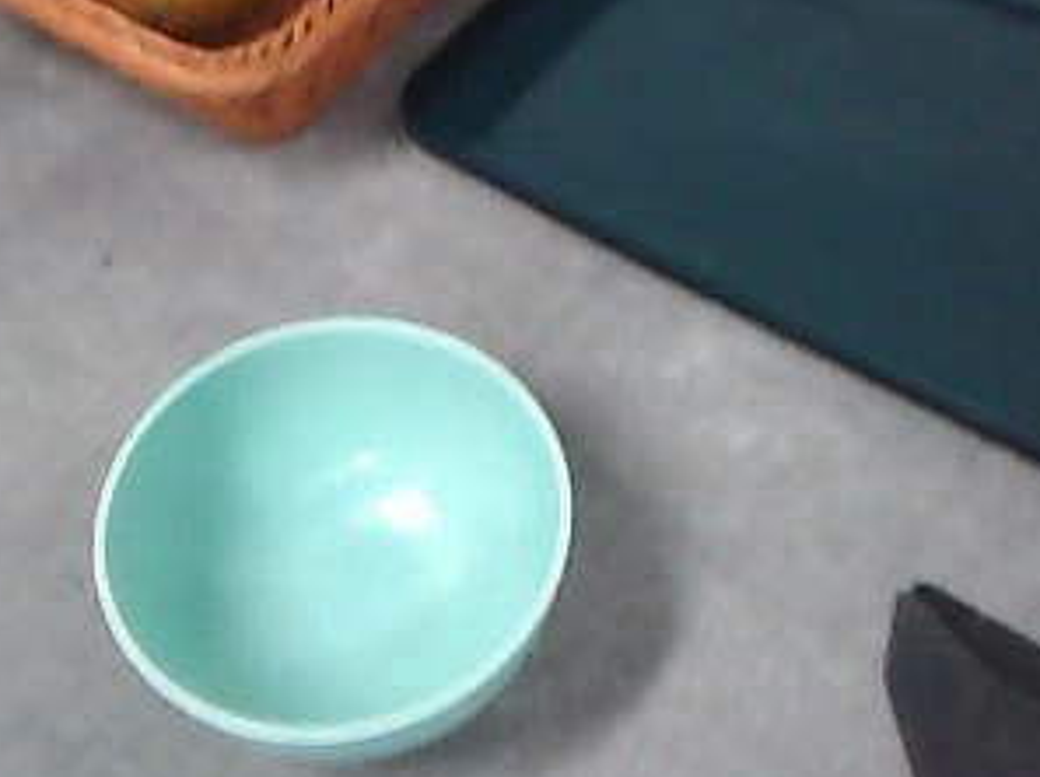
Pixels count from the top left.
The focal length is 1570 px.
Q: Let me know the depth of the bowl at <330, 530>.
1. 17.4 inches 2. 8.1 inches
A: 1
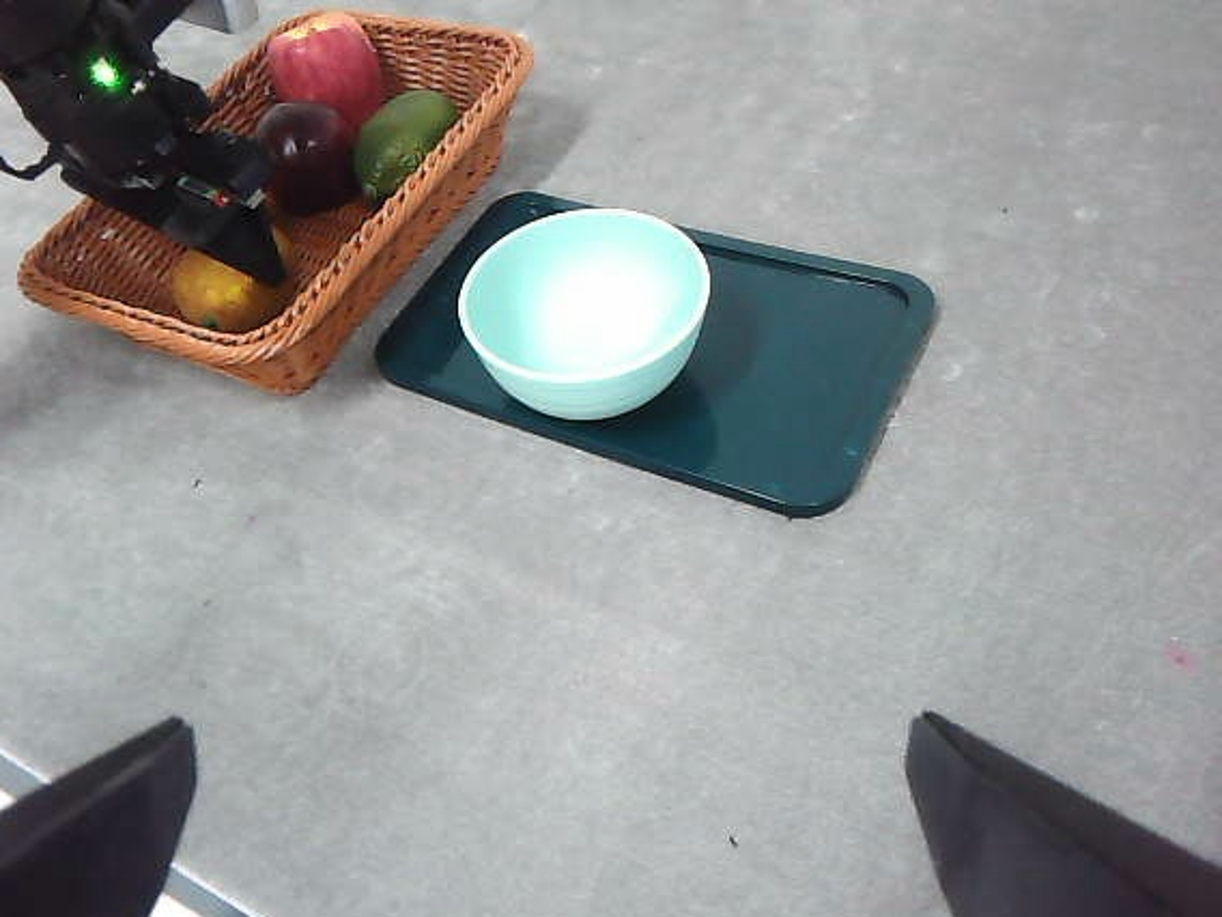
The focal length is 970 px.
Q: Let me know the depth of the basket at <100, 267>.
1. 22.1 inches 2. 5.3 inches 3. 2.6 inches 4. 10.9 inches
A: 1
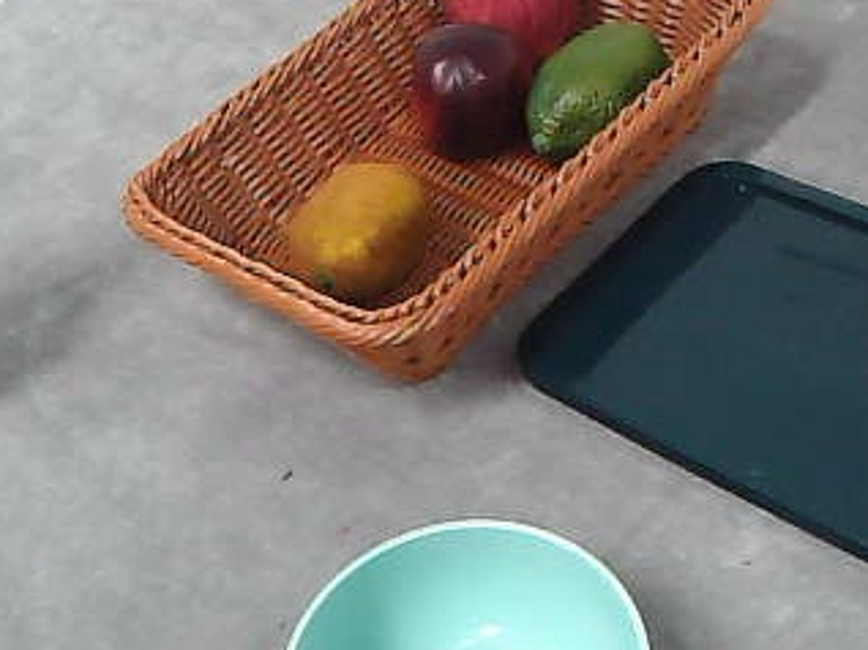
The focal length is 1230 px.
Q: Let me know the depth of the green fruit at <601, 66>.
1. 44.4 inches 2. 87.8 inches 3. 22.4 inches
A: 3
